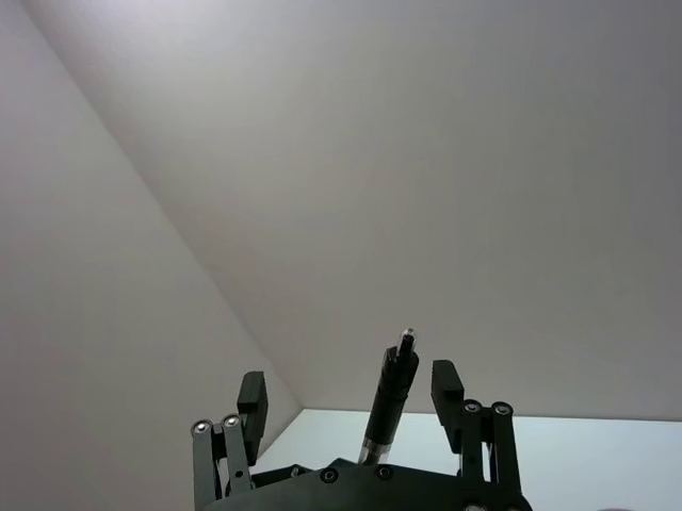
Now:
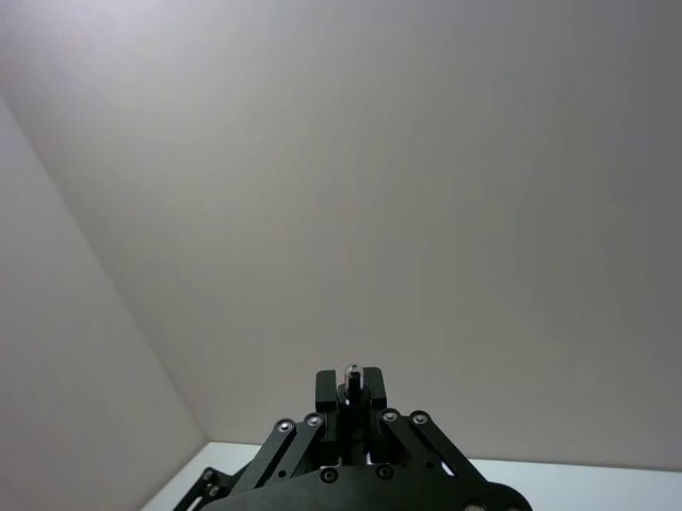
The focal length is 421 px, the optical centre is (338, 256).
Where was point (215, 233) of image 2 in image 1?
[285, 213]
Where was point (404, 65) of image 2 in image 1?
[451, 14]
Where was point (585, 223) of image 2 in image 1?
[673, 153]
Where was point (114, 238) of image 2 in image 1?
[197, 229]
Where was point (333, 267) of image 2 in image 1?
[400, 233]
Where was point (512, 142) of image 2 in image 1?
[577, 76]
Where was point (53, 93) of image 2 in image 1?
[131, 102]
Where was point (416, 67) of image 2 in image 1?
[463, 14]
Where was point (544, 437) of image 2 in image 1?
[642, 392]
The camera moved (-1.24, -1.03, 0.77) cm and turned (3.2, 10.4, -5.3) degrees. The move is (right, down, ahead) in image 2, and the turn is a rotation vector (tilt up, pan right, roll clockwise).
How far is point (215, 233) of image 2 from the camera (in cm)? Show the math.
In image 1: (285, 213)
Lens distortion: small
With the camera's turn undone = (285, 213) rotated by (-3.2, -10.4, 5.3) degrees = (209, 227)
Parallax in x = 209 - 215 = -6 px, too small to triangulate
Estimated depth ≈ 62.3 cm
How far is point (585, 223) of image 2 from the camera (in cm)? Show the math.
In image 1: (673, 153)
Lens distortion: small
With the camera's turn undone = (673, 153) rotated by (-3.2, -10.4, 5.3) degrees = (566, 212)
Parallax in x = 566 - 585 = -19 px
Pixels from centre = 566 - 338 = 228 px
Depth = (focal length · move right - pixels from centre · move ahead) / parallax = (421 · (-1.24) - 228 · 0.77) / (-19) = (-522.04 - 175.56) / (-19) = -697.6 / (-19) = 36.7 cm
